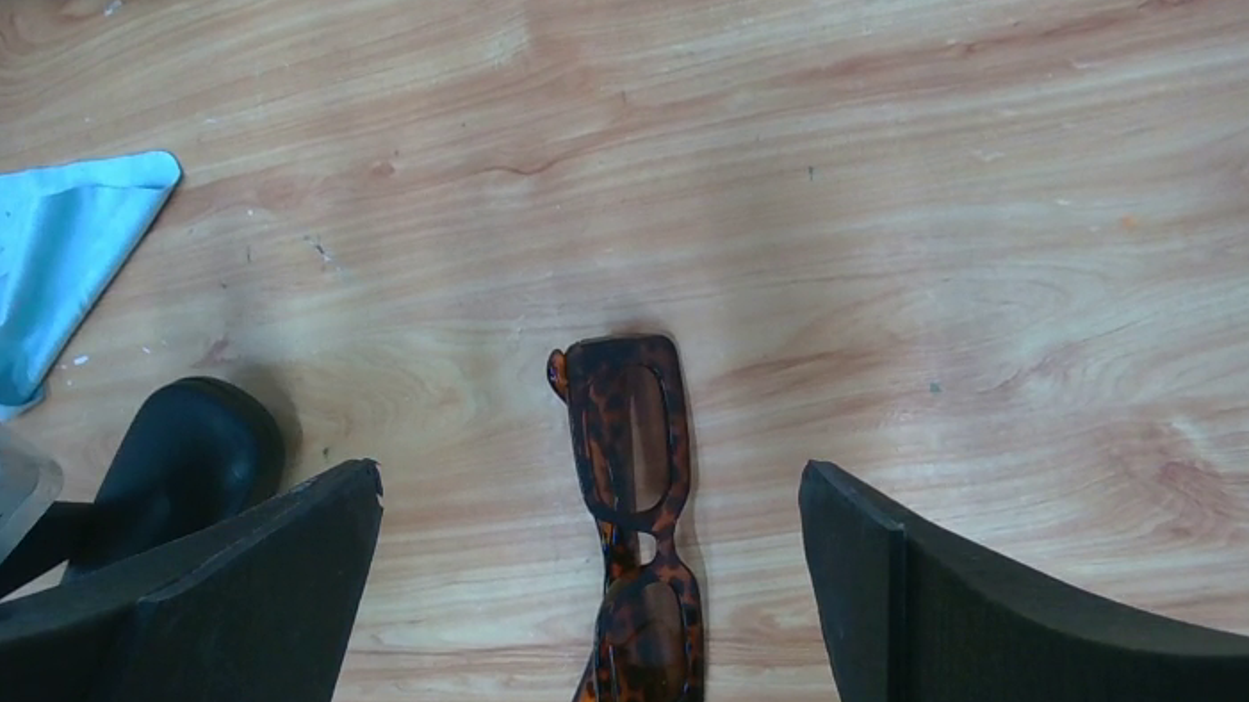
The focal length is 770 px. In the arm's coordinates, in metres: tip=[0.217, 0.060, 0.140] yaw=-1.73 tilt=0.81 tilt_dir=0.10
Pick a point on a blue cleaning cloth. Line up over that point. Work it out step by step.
Blue cleaning cloth: at (43, 227)
Spot straight below the gripper: (695, 403)
Offset right in the picture ≈ -0.276 m
Offset up in the picture ≈ 0.069 m
Picture right, in the arm's axes = (cos(yaw), sin(yaw)) = (cos(-1.73), sin(-1.73)) = (-0.159, -0.987)
Picture up, in the arm's axes = (-sin(yaw), cos(yaw)) = (0.987, -0.159)
Move = offset right × picture right + offset up × picture up = -0.276 × (-0.159, -0.987) + 0.069 × (0.987, -0.159) = (0.112, 0.261) m
New position = tip + move = (0.217, 0.060) + (0.112, 0.261) = (0.329, 0.321) m
Distance to move = √(0.112² + 0.261²) = 0.284 m
Already lined up (within 0.02 m)? 0.284 ≥ 0.02, so no
